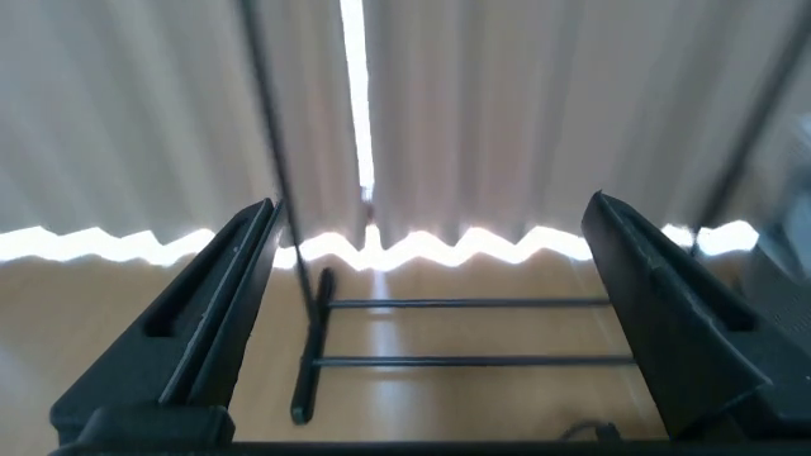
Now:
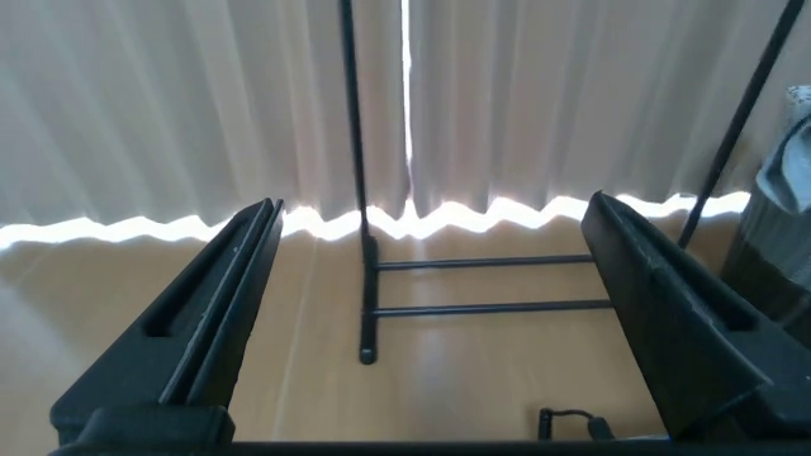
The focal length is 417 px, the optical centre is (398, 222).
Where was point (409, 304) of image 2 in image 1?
[361, 353]
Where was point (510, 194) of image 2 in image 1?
[484, 224]
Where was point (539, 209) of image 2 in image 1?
[515, 243]
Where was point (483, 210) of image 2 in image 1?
[453, 242]
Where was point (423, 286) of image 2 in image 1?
[380, 331]
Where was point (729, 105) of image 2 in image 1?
[735, 130]
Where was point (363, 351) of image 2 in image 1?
[294, 410]
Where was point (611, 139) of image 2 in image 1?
[597, 167]
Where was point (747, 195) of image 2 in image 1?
[755, 234]
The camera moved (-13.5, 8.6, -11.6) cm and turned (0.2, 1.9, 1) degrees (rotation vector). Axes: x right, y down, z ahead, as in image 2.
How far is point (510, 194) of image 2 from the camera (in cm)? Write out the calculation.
In image 1: (484, 224)
Lens distortion: small
Without the rotation = (484, 224) rotated by (-0.2, -1.9, -1) degrees = (470, 224)
Parallax in x = 470 - 510 = -40 px
Pixels from centre = 470 - 398 = 72 px
Depth = (focal length × move right - pixels from centre × move ahead) / parallax = (417 × (-13.5) - 72 × (-11.6)) / (-40) = (-5629.5 - (-835.2)) / (-40) = -4794.3 / (-40) = 119.9 cm
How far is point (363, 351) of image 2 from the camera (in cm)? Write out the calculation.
In image 1: (294, 410)
Lens distortion: small
Without the rotation = (294, 410) rotated by (-0.2, -1.9, -1) degrees = (282, 415)
Parallax in x = 282 - 363 = -81 px
Pixels from centre = 282 - 398 = -116 px
Depth = (focal length × move right - pixels from centre × move ahead) / parallax = (417 × (-13.5) - (-116) × (-11.6)) / (-81) = (-5629.5 - 1345.6) / (-81) = -6975.1 / (-81) = 86.1 cm
